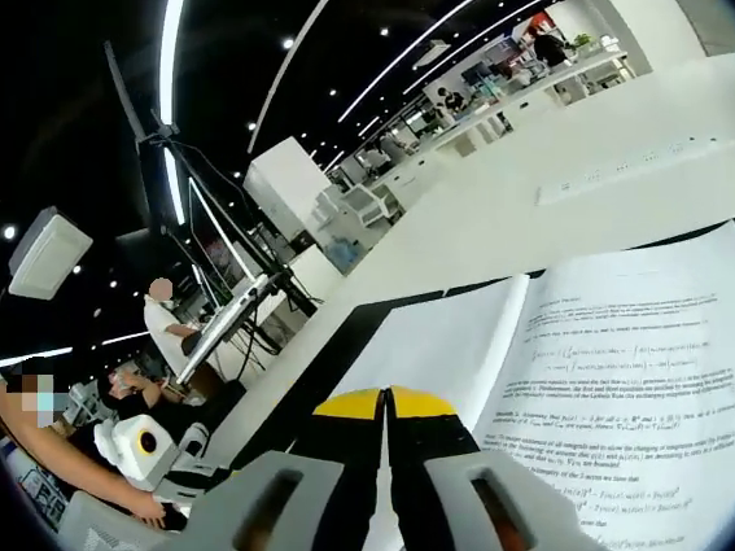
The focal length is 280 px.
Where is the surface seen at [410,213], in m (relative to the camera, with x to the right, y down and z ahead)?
(0.118, -0.172, 0.737)

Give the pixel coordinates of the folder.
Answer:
[342,342]

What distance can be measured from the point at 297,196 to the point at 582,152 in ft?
14.520

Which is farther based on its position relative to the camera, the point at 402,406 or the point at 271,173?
the point at 271,173

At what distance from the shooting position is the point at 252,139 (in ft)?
12.425

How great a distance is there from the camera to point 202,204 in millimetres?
439

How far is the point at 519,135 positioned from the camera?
624 millimetres

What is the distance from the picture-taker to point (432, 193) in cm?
74.9

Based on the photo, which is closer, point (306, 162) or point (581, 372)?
point (581, 372)

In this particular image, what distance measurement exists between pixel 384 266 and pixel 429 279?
0.596 ft

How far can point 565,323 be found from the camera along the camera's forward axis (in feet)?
0.414

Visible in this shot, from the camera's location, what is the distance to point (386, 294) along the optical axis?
394 mm

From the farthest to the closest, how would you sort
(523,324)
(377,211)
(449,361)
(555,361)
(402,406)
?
1. (377,211)
2. (449,361)
3. (523,324)
4. (555,361)
5. (402,406)

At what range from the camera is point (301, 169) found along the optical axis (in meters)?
4.398

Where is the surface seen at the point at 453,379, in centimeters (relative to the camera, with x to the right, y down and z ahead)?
(5.7, 7.0, 16.8)

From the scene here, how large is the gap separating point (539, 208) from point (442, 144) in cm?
243.1

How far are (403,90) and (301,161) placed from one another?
2.862 meters

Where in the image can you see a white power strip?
(628, 167)

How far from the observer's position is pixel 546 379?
111 millimetres
